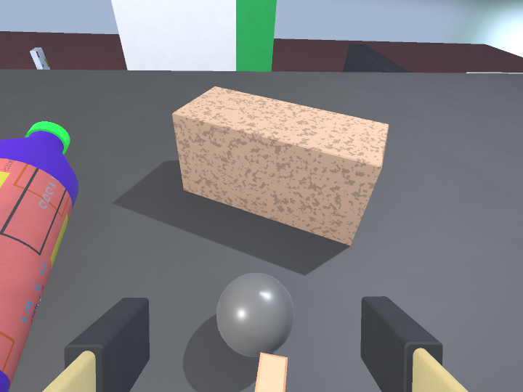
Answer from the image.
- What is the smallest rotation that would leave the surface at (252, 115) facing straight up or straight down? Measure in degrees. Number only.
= 0
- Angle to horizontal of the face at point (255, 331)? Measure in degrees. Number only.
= 50
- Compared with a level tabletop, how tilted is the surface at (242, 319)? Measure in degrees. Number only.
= 39
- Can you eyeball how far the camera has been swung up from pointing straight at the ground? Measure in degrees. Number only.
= 49
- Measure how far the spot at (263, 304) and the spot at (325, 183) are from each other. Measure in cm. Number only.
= 10
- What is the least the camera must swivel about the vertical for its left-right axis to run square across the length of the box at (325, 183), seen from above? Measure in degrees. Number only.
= 70
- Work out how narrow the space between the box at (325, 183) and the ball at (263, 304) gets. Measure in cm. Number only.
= 7
